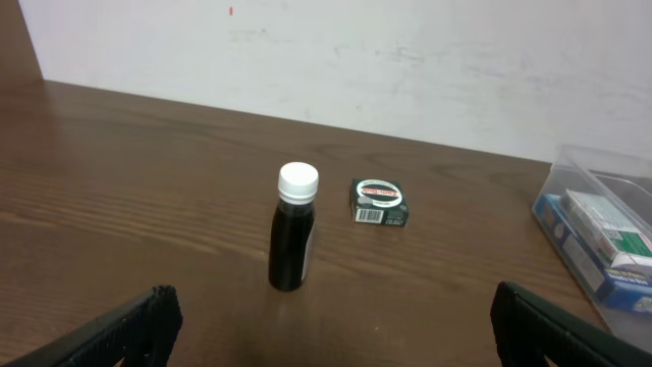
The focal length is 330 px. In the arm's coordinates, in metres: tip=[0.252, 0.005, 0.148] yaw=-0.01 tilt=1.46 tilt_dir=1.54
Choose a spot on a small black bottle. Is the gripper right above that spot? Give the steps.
Small black bottle: at (292, 224)
Going straight down, the gripper lands: below the picture
Offset right in the picture ≈ -0.012 m
Offset up in the picture ≈ 0.139 m
Picture right, in the arm's axes = (cos(yaw), sin(yaw)) = (cos(-0.01), sin(-0.01)) = (1.000, -0.010)
Picture up, in the arm's axes = (-sin(yaw), cos(yaw)) = (0.010, 1.000)
Move = offset right × picture right + offset up × picture up = -0.012 × (1.000, -0.010) + 0.139 × (0.010, 1.000) = (-0.011, 0.139) m
Goal = tip + move = (0.252, 0.005) + (-0.011, 0.139) = (0.241, 0.144) m
Length of the move = √((-0.011)² + 0.139²) = 0.139 m
Lined up (within 0.02 m)? 0.139 ≥ 0.02, so no
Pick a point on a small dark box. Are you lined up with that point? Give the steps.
Small dark box: at (379, 205)
Going straight down, the gripper lands: below the picture
Offset right in the picture ≈ 0.082 m
Offset up in the picture ≈ 0.245 m
Picture right, in the arm's axes = (cos(yaw), sin(yaw)) = (cos(-0.01), sin(-0.01)) = (1.000, -0.010)
Picture up, in the arm's axes = (-sin(yaw), cos(yaw)) = (0.010, 1.000)
Move = offset right × picture right + offset up × picture up = 0.082 × (1.000, -0.010) + 0.245 × (0.010, 1.000) = (0.084, 0.244) m
Goal = tip + move = (0.252, 0.005) + (0.084, 0.244) = (0.336, 0.249) m
Length of the move = √(0.084² + 0.244²) = 0.258 m
Lined up (within 0.02 m)? 0.258 ≥ 0.02, so no
